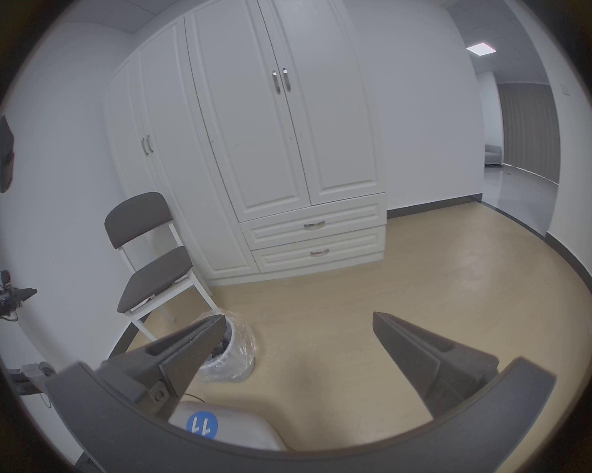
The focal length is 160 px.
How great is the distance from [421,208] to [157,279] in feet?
6.725

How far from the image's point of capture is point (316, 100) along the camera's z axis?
0.556 meters

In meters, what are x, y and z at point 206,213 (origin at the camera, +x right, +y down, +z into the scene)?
(-0.501, -0.126, 0.821)

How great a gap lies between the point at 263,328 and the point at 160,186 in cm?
98.9

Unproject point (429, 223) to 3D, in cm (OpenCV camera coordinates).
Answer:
(118.4, -11.5, 116.1)

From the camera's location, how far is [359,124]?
596 millimetres

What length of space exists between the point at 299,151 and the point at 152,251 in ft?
4.779

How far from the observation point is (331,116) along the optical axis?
587 millimetres

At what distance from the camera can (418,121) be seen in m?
0.942

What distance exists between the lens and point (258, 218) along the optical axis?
0.831 metres

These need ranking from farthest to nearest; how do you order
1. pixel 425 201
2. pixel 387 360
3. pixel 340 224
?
pixel 425 201 → pixel 340 224 → pixel 387 360

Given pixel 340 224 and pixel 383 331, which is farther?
pixel 340 224

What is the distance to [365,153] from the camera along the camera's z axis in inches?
25.92

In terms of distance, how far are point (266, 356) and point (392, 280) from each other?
75.2cm

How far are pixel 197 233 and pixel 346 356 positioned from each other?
1.011 meters

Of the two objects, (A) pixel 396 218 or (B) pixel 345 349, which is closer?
(B) pixel 345 349

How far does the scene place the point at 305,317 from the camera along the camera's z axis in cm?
74.2

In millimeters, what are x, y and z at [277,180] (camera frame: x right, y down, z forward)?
(-85, -268, 736)

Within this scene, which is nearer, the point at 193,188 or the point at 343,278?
the point at 193,188

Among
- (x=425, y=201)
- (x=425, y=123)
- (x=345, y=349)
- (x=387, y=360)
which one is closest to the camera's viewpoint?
(x=387, y=360)

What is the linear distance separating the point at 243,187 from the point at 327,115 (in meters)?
0.518

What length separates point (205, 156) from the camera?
673mm

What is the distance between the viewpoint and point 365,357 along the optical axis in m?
0.497
